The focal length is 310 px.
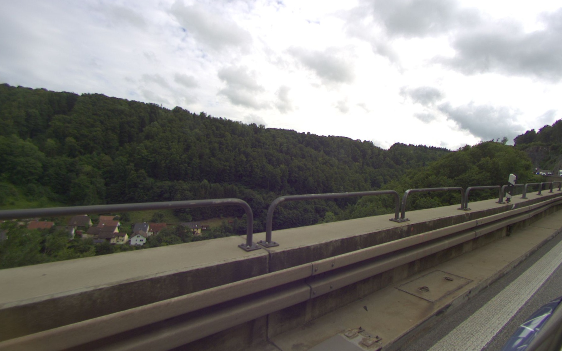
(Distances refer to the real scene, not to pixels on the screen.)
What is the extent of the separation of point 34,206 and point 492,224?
263 inches

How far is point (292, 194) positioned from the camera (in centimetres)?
283

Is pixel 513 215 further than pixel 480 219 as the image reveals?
Yes

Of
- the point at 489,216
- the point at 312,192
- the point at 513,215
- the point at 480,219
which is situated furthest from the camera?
the point at 513,215

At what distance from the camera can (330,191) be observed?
123 inches

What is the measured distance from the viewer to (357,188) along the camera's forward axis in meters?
3.31

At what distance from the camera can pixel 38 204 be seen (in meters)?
1.60

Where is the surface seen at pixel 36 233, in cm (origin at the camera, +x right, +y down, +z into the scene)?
(-1184, 274, 1507)

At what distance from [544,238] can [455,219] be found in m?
3.50

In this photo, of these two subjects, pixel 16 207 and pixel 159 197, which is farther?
pixel 159 197

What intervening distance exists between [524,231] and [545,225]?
148 centimetres

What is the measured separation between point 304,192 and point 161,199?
1306 millimetres

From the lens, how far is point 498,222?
19.7ft

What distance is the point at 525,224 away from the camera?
809 cm

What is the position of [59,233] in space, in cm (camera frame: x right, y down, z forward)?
(-1062, 270, 1487)

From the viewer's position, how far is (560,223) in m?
8.73

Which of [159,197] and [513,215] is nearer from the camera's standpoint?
[159,197]

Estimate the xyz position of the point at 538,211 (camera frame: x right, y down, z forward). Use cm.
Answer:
(680, 92, 818)

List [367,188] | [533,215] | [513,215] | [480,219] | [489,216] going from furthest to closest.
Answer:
[533,215]
[513,215]
[489,216]
[480,219]
[367,188]

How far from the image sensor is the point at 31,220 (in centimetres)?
1249

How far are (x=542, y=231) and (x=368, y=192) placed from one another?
679cm

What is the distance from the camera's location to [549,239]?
6.95 m

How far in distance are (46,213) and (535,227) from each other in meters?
10.2
